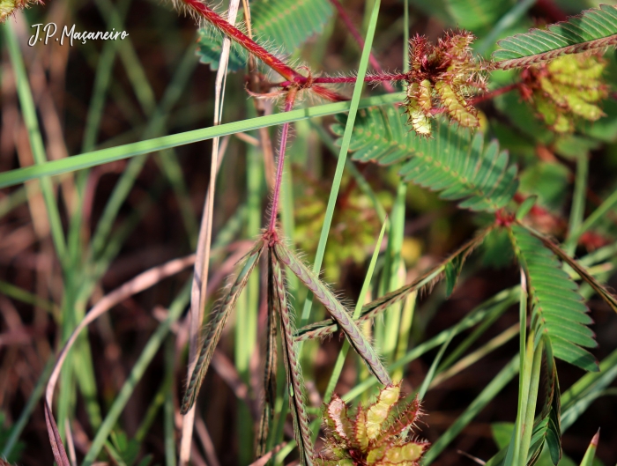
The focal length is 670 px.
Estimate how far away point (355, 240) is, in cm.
18.5
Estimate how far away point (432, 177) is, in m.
0.151
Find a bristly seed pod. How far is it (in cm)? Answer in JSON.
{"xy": [442, 80], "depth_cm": 11.5}
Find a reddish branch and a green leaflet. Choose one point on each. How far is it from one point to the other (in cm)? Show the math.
Reddish branch: at (280, 163), depth ≈ 12.4 cm
Green leaflet: at (436, 159), depth ≈ 15.1 cm
Difference in the image plane ≈ 3.4 cm
Depth difference = 15.1 − 12.4 = 2.7 cm
Distance = √(difference in the image plane² + depth difference²) = √(3.4² + 2.7²) = 4.3 cm
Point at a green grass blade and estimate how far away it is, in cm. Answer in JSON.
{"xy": [355, 316], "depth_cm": 12.7}
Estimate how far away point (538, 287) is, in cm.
13.6
